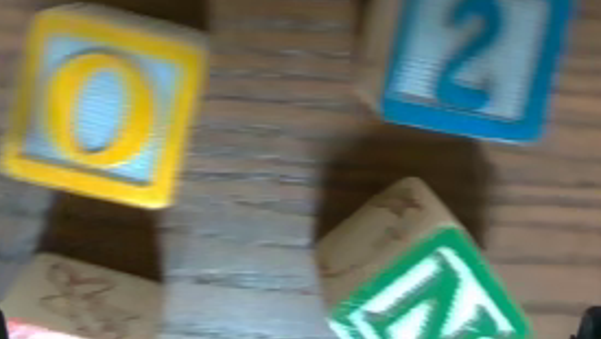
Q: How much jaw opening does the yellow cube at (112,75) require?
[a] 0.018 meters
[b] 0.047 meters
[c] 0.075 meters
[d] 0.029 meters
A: d
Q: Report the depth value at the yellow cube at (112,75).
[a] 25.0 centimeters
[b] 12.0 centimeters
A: b
